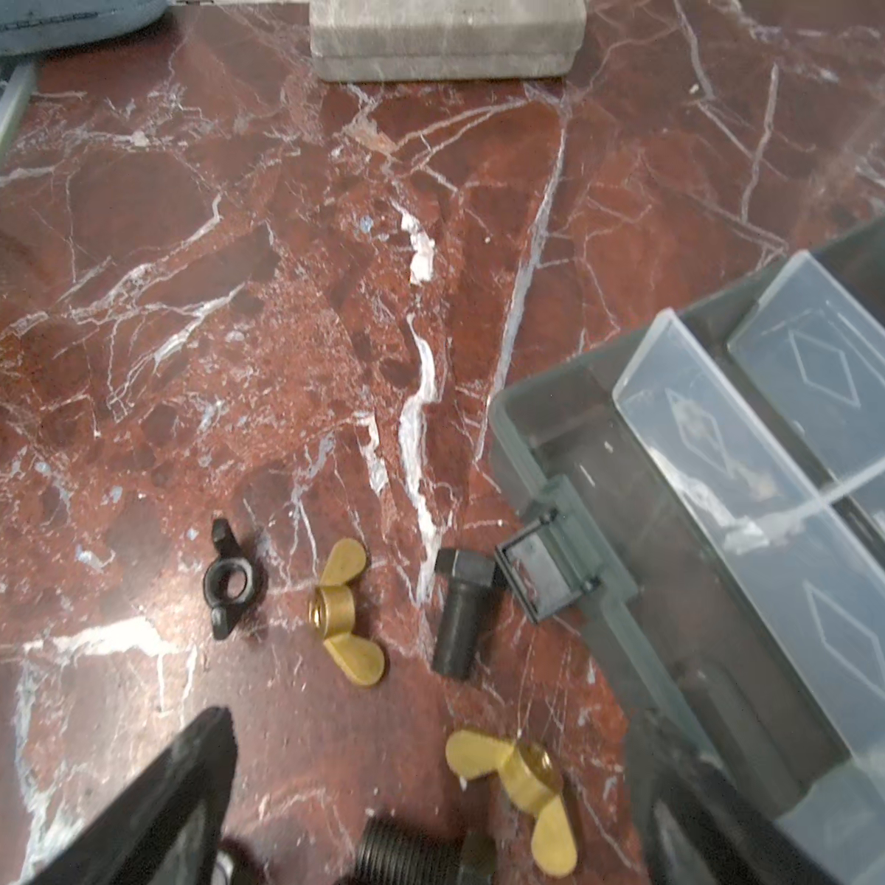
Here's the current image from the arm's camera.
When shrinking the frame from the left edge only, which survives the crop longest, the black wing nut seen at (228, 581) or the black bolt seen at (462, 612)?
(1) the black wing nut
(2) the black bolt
2
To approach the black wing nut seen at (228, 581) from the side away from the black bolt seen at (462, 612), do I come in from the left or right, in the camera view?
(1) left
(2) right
1
